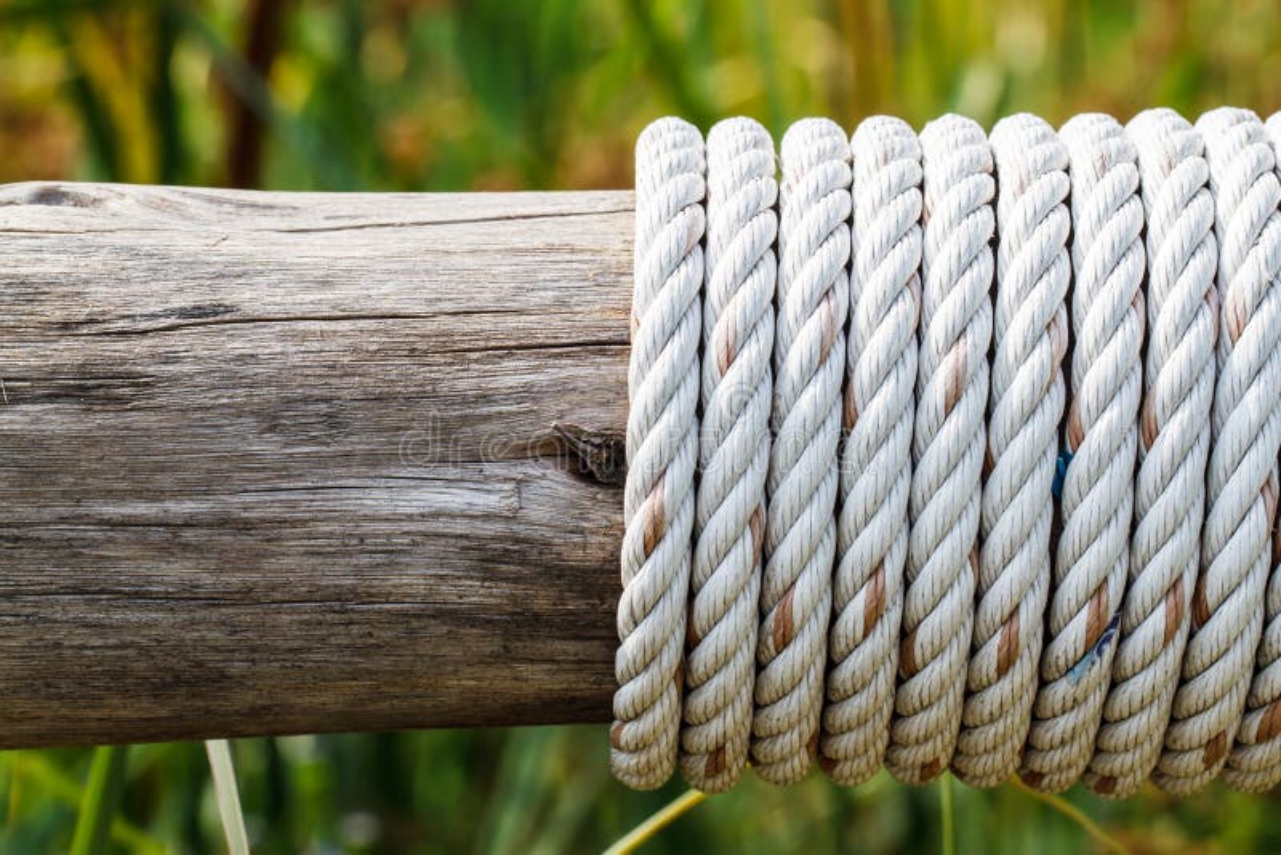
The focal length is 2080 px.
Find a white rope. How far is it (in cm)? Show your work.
Position in the image: (1161, 450)
Edges: (1132, 791), (1185, 124)
Apparent size = √((1185 − 1132)² + (791 − 124)²) = 669 px
Physical size ≈ 17.0 cm
Distance = focal length × physical size / apparent size = 2080 × 17.0 / 669 = 52.9 cm
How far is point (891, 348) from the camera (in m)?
0.523
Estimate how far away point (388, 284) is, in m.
0.536
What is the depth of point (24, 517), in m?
0.517
